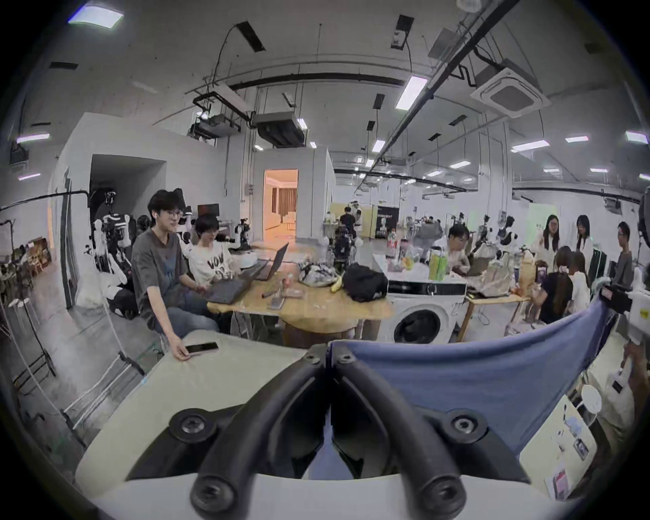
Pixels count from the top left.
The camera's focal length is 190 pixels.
Depth estimate for the spot at pixel x=332, y=240, please. (in feet)
7.8 feet
Which one is farther, camera-wise: the spot at pixel x=240, y=245 or the spot at pixel x=179, y=377?
the spot at pixel x=240, y=245
Estimate how far the spot at pixel x=201, y=235 lies from the spot at pixel x=275, y=345 in the physical scene. (in feet)
3.9 feet
The spot at pixel x=483, y=228 is less than 5.8 feet from camera, true? Write 1 for yes and 0 for no.
0
Estimate depth: the spot at pixel x=272, y=110. (in feet)
15.9 feet
In this photo, does the spot at pixel x=201, y=235 lie less than 2 feet from the point the shot was taken from? Write 1 for yes and 0 for no.
0
What's the range from the camera to the spot at pixel x=275, y=345? (in feet)
2.9 feet
